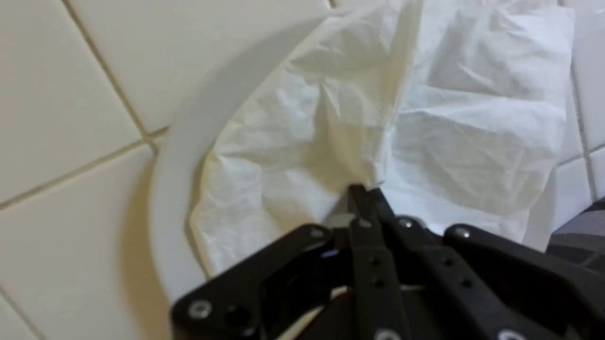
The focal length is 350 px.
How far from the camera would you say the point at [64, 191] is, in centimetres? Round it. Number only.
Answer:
18
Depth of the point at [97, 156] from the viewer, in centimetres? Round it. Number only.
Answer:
17
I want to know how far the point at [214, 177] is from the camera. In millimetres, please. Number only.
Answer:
167
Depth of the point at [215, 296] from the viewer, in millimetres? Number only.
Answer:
90
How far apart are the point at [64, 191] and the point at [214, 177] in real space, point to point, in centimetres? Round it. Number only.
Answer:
8
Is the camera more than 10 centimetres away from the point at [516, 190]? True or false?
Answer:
true
